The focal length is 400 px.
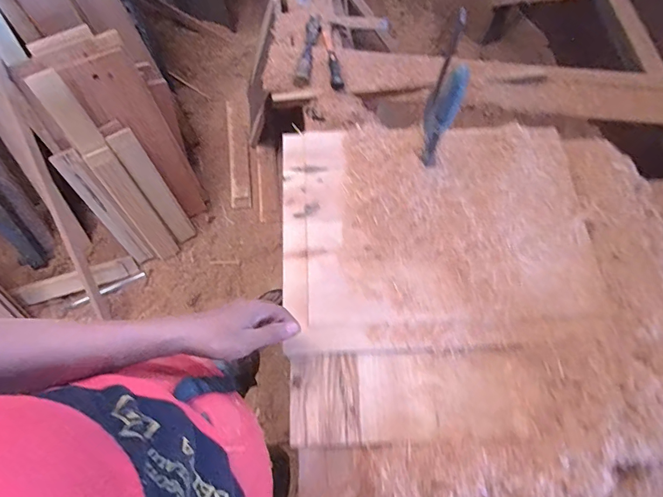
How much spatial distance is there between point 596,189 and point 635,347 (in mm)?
282

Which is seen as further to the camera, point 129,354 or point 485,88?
point 485,88

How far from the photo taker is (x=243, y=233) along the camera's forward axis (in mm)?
1675

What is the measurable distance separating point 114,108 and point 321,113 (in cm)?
71.4

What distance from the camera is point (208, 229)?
5.342 ft

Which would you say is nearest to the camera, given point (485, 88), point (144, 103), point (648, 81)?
point (485, 88)

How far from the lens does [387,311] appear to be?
634mm

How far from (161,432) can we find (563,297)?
2.007 feet

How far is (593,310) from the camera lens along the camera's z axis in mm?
646

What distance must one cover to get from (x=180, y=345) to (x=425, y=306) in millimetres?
375

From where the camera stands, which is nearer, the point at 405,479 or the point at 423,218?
the point at 405,479

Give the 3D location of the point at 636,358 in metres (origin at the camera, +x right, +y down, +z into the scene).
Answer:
(0.446, 0.161, 0.590)

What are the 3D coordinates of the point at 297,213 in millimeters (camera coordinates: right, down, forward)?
(-58, -60, 699)

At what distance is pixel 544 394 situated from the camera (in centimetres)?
60.4

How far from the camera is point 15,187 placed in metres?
1.46

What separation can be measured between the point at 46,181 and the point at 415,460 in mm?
1456

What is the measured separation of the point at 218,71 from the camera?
1918 mm

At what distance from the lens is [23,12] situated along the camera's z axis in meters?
1.19

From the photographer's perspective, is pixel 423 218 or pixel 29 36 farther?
pixel 29 36

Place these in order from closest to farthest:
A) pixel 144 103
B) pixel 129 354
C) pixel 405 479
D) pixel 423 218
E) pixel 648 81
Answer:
pixel 129 354, pixel 405 479, pixel 423 218, pixel 648 81, pixel 144 103

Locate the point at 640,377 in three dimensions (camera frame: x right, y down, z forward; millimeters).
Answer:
(432, 181, 566)

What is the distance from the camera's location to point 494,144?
29.52 inches

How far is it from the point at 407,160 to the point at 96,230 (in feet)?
4.43
